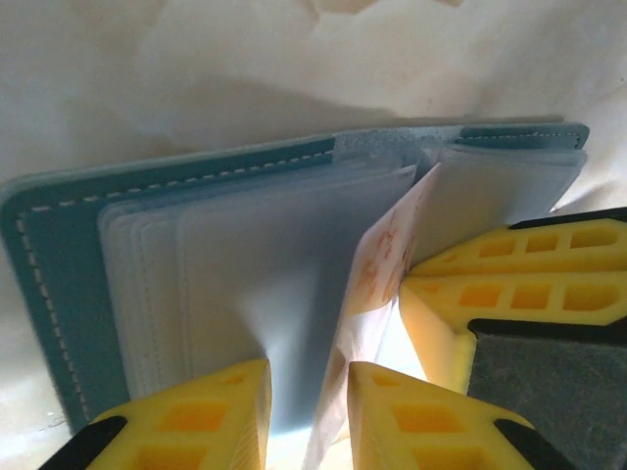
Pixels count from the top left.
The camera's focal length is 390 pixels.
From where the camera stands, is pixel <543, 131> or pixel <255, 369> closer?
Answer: Pixel <255, 369>.
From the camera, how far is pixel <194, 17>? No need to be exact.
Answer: About 61 mm.
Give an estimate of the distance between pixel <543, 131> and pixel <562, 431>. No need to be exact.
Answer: About 86 mm.
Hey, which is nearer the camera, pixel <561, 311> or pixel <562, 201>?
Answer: Pixel <561, 311>.
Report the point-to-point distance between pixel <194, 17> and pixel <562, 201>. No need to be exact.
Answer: About 155 mm.
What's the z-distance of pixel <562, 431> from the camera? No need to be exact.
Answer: About 82 mm.
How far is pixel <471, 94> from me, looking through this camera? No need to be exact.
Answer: About 99 mm.
